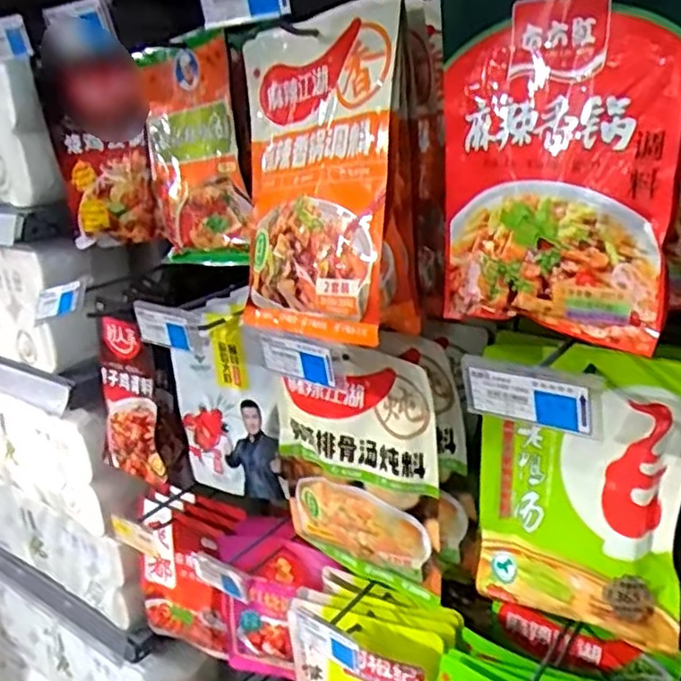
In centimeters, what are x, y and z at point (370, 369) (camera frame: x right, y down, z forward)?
(2.8, 2.7, 64.6)

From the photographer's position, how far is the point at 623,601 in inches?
22.52

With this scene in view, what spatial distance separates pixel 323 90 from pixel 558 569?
45.5cm

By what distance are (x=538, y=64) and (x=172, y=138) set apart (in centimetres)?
42.8

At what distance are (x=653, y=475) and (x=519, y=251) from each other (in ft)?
0.717

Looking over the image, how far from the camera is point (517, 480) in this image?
61.8 cm

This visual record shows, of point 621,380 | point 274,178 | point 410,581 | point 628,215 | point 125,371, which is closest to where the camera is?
point 628,215

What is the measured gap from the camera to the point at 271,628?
0.953 metres

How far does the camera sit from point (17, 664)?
135.4cm

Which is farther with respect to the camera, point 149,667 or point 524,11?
point 149,667

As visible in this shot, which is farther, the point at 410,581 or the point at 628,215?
the point at 410,581

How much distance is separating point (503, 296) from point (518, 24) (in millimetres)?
187

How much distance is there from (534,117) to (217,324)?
42.2cm

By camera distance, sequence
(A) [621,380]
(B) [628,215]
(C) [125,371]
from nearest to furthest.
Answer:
(B) [628,215] < (A) [621,380] < (C) [125,371]

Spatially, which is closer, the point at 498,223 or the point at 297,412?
the point at 498,223

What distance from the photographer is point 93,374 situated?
94.5cm

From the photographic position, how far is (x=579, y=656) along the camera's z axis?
0.750 metres

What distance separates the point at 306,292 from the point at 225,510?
1.590 ft

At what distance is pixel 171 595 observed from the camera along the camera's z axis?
1010mm

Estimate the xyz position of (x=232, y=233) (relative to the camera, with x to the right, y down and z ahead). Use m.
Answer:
(-0.119, -0.118, 0.767)

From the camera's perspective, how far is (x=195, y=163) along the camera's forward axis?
74.3 centimetres

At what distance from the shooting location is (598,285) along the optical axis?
46.9 cm

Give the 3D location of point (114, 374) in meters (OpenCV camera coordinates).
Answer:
(-0.287, 0.044, 0.882)
